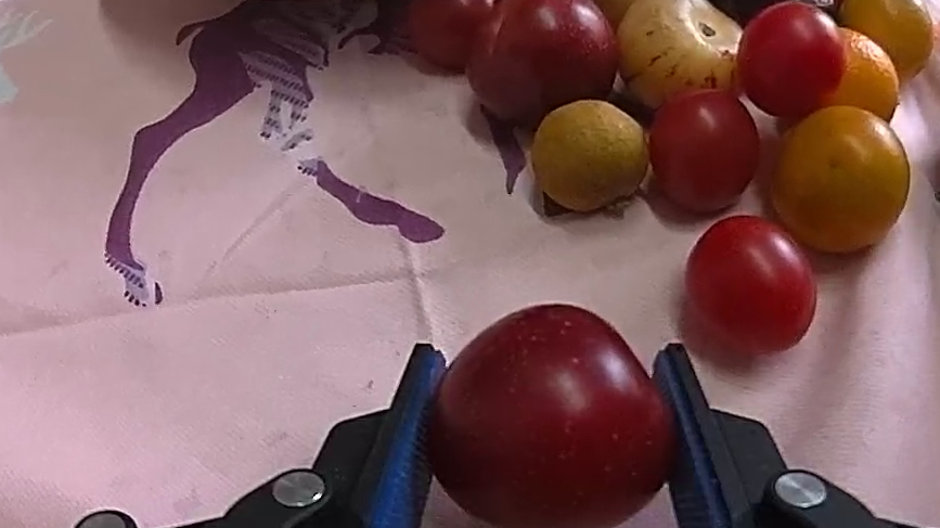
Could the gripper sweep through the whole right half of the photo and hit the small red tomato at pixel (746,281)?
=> Yes.
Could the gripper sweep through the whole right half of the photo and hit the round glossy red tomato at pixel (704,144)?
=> Yes.
